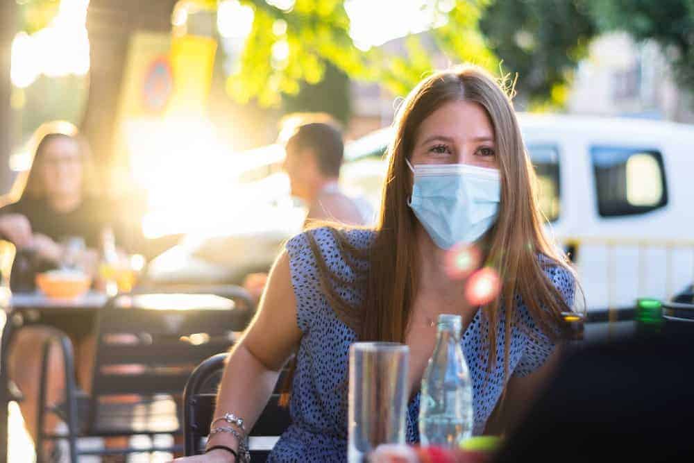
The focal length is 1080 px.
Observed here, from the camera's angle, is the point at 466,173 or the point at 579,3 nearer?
the point at 466,173

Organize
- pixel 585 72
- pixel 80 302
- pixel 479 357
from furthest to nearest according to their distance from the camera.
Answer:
pixel 585 72 → pixel 80 302 → pixel 479 357

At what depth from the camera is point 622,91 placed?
4428cm

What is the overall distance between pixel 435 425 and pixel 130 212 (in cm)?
613

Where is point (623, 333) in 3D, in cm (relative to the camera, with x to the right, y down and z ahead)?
(26, 10, 102)

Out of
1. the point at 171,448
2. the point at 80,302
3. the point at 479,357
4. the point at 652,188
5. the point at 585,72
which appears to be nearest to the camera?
the point at 479,357

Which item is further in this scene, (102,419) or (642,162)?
(642,162)

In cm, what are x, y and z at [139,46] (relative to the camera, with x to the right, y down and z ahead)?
(-182, -162, 951)

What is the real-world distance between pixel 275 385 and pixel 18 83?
34.4ft

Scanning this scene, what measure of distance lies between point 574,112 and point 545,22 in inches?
857

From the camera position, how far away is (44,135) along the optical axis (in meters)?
6.35

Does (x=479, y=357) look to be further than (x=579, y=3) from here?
No

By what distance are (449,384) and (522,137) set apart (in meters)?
0.89

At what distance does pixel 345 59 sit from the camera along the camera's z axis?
12781mm

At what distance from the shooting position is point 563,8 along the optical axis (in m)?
22.1

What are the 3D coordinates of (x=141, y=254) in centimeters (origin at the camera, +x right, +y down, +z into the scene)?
(-140, 16, 734)

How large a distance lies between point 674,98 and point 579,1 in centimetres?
1699

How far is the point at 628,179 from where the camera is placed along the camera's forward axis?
944 cm

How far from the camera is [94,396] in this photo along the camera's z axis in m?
4.42

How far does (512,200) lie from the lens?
2.42m

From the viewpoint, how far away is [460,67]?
2604mm

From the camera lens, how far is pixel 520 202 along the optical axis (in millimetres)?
2438

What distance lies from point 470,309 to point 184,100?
24.4 feet
